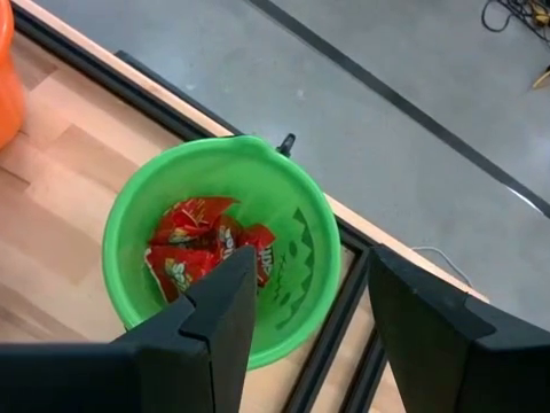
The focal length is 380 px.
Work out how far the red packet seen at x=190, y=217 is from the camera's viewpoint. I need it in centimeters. approx. 31.4 cm
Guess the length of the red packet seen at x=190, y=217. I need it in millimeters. approx. 74 mm
